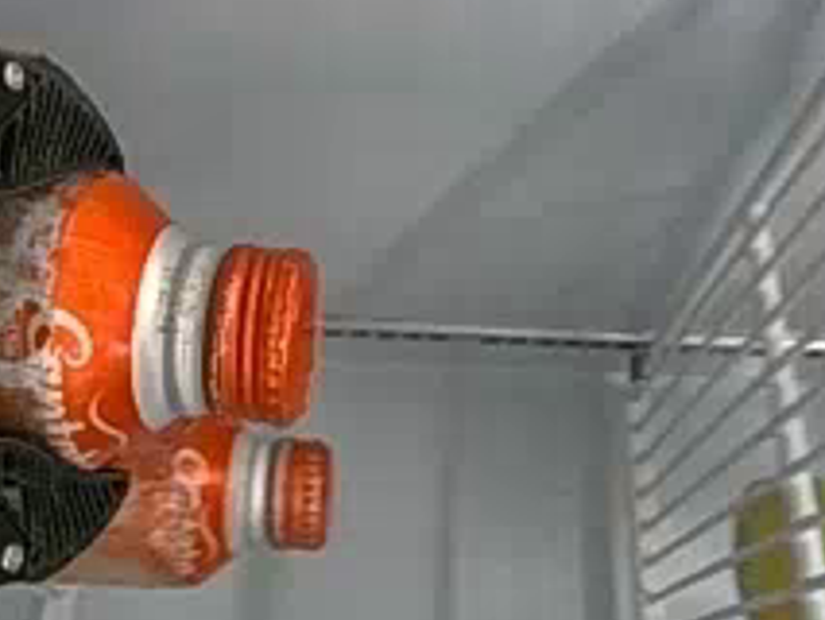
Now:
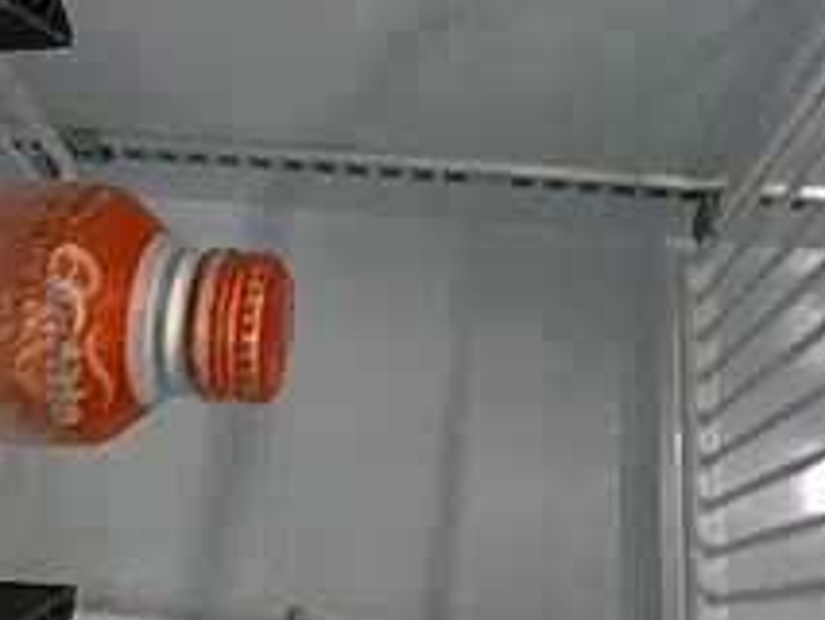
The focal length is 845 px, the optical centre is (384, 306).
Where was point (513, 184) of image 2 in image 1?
[482, 341]
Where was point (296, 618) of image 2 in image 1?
out of view
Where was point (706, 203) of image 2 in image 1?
[638, 352]
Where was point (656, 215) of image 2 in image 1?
[599, 361]
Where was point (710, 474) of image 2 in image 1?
[652, 573]
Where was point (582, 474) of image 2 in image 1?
[553, 576]
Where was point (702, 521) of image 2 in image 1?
[648, 611]
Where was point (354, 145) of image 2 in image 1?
[357, 315]
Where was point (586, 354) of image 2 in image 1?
[551, 475]
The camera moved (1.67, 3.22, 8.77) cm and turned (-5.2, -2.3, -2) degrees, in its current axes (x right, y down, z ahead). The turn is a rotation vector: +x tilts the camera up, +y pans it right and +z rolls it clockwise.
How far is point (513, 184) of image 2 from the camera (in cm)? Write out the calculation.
In image 1: (482, 341)
Lens distortion: small
With the camera's turn undone = (482, 341) rotated by (5.2, 2.3, 2) degrees = (517, 268)
Shift in y = 268 - 184 = 84 px
Pixels from centre = 268 - 306 = -38 px
Depth = (focal length * move down - pixels from centre * move ahead) / shift = (845 * 3.22 - (-38) * 8.77) / 84 = (2720.9 - (-333.26)) / 84 = 3054.16 / 84 = 36.4 cm
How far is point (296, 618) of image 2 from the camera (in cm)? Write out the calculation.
In image 1: out of view, so can't triangulate
Depth ≈ 33.6 cm
